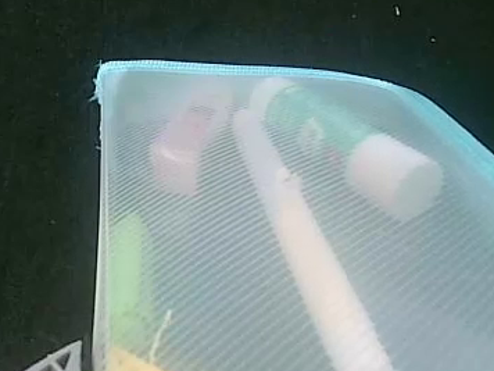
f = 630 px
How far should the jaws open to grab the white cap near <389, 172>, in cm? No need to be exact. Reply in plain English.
A gripper closing on the white cap near <389, 172> needs an opening of about 3 centimeters.
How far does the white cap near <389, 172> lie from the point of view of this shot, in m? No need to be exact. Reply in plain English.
Measured from the camera, the white cap near <389, 172> is 0.23 meters away.
